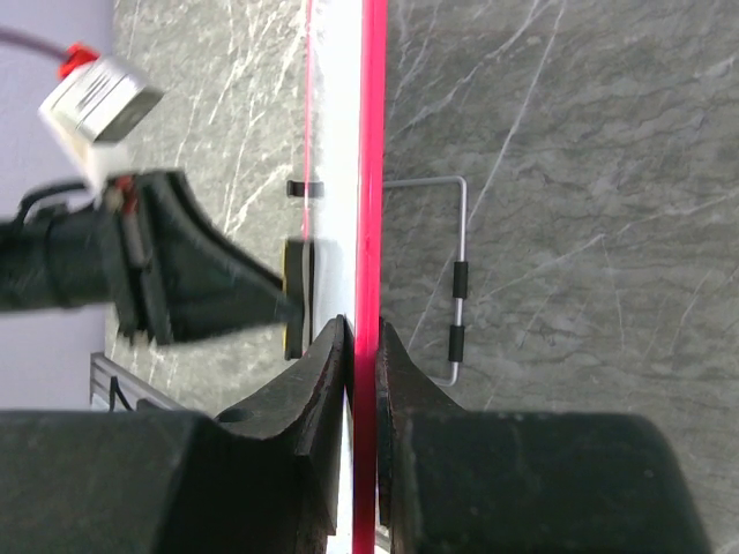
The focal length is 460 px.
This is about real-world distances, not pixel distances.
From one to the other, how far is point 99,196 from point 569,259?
0.271m

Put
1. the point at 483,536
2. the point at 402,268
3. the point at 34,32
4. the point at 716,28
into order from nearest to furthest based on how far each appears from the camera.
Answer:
the point at 483,536 < the point at 716,28 < the point at 402,268 < the point at 34,32

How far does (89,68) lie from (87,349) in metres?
0.714

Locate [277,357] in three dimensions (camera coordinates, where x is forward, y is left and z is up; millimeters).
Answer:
(467, 104, -85)

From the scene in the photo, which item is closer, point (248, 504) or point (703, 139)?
point (248, 504)

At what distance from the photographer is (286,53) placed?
44.6 cm

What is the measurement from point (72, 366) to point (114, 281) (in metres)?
0.673

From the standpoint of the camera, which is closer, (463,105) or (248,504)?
(248,504)

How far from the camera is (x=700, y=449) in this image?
23.9 cm

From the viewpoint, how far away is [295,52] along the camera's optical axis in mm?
438

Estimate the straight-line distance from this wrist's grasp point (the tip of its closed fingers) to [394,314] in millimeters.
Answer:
219

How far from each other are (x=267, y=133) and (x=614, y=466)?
1.586 ft

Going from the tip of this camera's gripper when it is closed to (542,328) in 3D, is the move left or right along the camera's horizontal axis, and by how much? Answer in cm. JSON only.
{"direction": "right", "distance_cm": 11.1}

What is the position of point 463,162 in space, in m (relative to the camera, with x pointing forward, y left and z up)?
(0.325, -0.061, 0.081)

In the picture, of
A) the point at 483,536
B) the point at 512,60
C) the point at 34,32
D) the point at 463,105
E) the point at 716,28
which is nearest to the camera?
the point at 483,536

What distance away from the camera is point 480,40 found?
1.030 feet

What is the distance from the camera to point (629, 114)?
25.7 centimetres

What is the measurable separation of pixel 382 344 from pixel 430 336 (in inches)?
9.23

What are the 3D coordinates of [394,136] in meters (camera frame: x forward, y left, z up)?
(0.364, -0.012, 0.111)

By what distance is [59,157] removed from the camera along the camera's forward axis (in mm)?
713

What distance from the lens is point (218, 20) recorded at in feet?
1.715

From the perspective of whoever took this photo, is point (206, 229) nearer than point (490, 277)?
Yes

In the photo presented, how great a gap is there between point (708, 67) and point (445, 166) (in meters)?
0.161

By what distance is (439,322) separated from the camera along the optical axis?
34.1 centimetres

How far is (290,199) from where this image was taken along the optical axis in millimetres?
447

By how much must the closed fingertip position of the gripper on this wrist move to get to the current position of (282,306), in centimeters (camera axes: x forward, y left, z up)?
(14.2, 5.7, -0.2)

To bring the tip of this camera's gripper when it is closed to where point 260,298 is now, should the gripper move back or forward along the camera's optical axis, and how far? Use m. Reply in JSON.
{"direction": "forward", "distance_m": 0.136}
